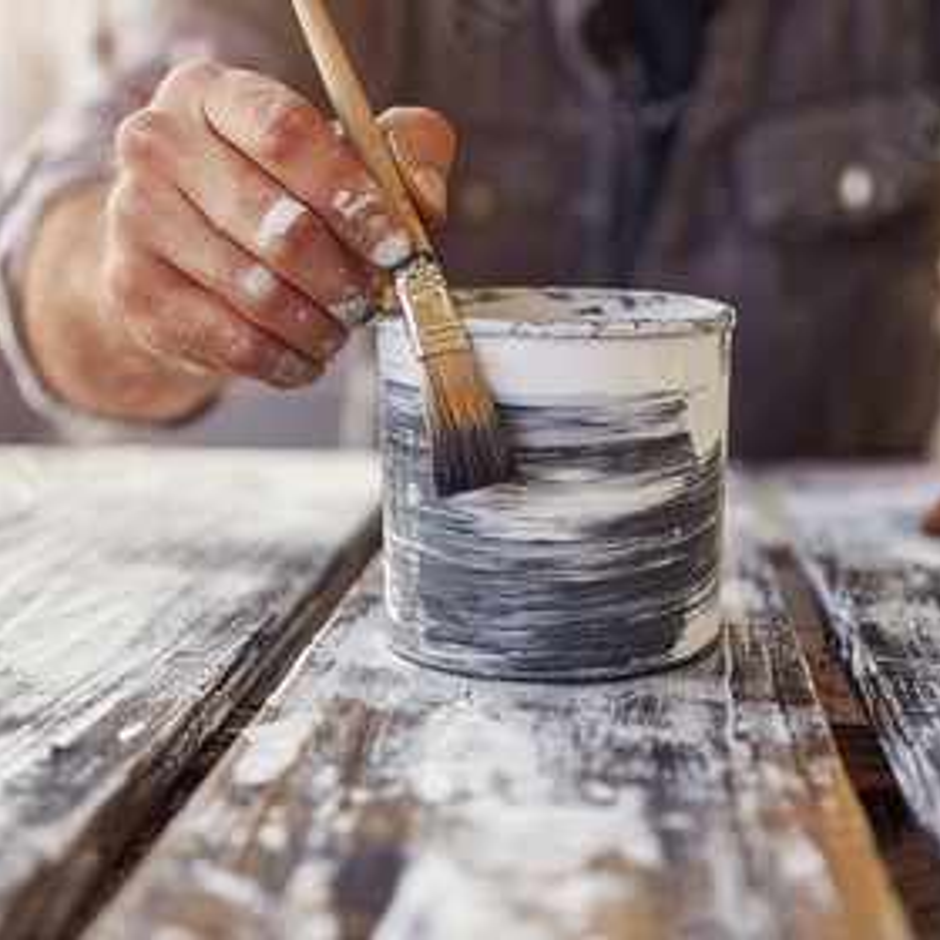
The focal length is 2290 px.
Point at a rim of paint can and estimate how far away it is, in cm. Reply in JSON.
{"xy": [582, 313], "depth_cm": 71.7}
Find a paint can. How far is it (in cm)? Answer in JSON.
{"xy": [572, 491], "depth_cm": 64.2}
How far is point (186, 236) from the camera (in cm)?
68.9
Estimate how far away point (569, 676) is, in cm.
65.2
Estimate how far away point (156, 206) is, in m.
0.693
